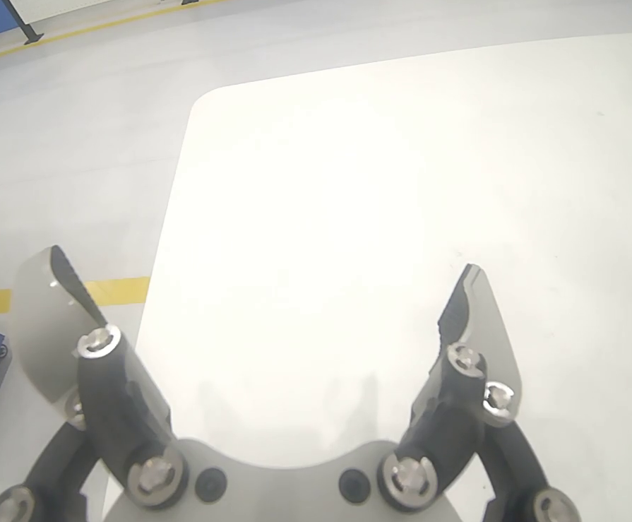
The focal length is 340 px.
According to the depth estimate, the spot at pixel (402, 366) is 27.2 cm from the camera.
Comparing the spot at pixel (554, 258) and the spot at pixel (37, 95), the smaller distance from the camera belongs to the spot at pixel (554, 258).
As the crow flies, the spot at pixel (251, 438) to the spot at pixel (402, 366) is 12.8 cm.
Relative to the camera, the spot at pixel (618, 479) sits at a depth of 22.0 cm.
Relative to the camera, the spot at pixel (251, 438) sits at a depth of 25.3 cm.
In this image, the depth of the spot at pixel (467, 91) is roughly 45.2 cm.
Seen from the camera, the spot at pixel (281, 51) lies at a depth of 192.4 cm.
